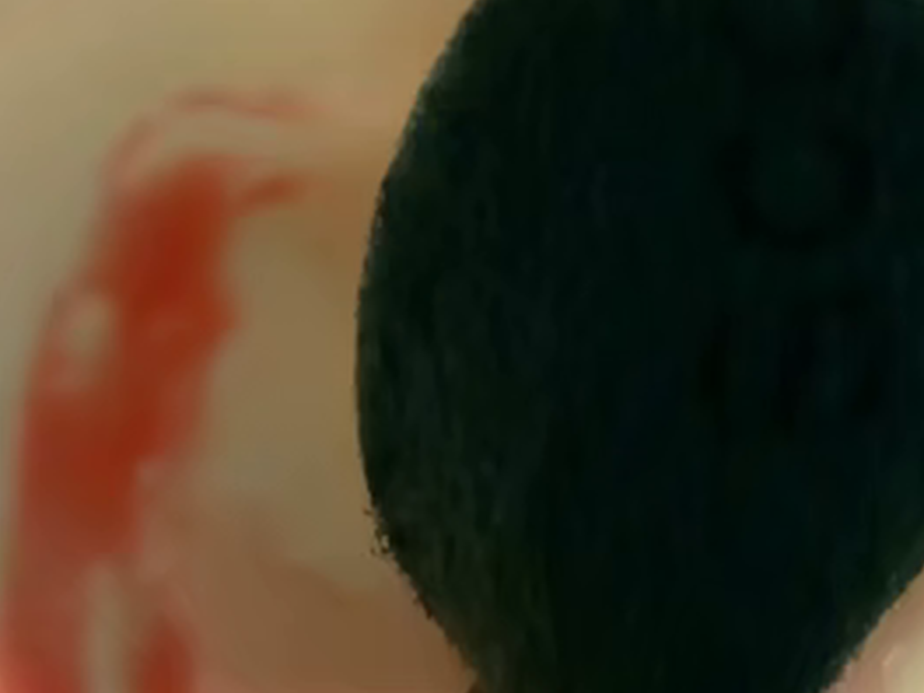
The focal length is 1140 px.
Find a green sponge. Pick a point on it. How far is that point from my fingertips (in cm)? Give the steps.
Where the fingertips would meet: at (609, 691), depth ≈ 9.5 cm
Green sponge: at (789, 288), depth ≈ 6.6 cm
Ahead = object depth - fingertip depth = 6.6 - 9.5 = -2.9 cm
Right of the fingertips ≈ 1.1 cm
Down from the fingertips ≈ -3.4 cm
Straight-line distance = √(ahead² + right² + down²) = √((-2.9)² + 1.1² + (-3.4)²) = 4.6 cm
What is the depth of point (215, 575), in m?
0.091
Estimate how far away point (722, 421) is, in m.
0.066
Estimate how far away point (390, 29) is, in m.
0.086
